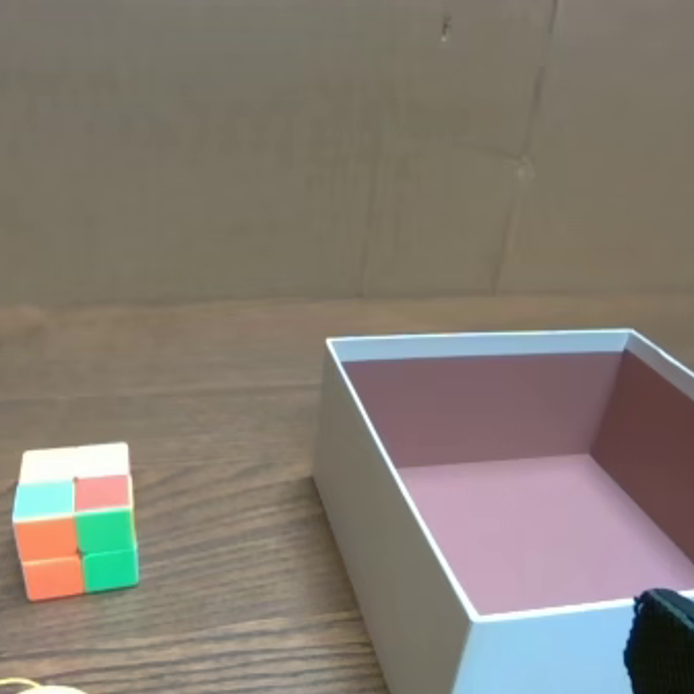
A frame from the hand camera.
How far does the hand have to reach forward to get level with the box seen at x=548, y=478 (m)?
0.27m
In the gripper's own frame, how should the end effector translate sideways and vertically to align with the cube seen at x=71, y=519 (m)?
left: 0.10m and down: 0.11m
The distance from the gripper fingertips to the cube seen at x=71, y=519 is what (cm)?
22cm
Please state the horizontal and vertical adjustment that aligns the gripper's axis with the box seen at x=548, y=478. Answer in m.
right: 0.15m and down: 0.17m
